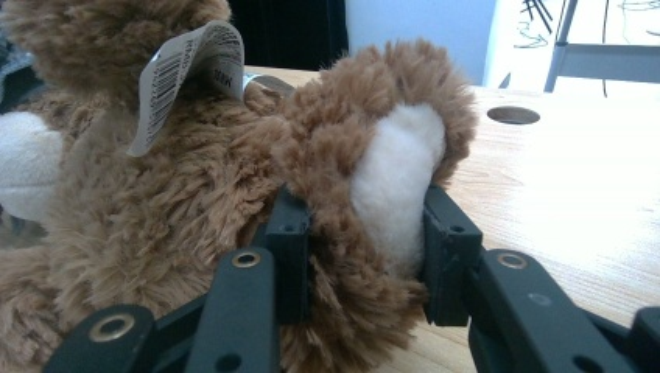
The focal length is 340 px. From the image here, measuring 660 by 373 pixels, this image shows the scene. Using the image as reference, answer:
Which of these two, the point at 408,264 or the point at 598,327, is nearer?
the point at 598,327

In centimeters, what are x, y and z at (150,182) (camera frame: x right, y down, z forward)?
(-5.9, -0.1, 11.2)

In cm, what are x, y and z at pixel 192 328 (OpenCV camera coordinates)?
(-2.7, 2.8, 6.5)

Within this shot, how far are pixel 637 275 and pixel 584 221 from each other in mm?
44

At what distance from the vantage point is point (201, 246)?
98 millimetres

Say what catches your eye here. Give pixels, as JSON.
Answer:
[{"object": "white paper tag", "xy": [182, 73]}]

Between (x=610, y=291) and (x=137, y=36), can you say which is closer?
(x=137, y=36)

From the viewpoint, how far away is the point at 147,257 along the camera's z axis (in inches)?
4.05

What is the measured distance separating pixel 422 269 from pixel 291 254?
1.40 inches

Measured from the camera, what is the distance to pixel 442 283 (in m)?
0.08

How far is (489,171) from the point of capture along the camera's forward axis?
10.56 inches

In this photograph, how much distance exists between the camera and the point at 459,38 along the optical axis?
1.59 meters

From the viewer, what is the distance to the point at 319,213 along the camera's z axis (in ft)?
0.27

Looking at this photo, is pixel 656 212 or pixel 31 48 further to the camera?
pixel 656 212

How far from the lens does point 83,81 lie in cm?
13.0

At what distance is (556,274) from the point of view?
0.586ft

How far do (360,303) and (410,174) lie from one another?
34 mm
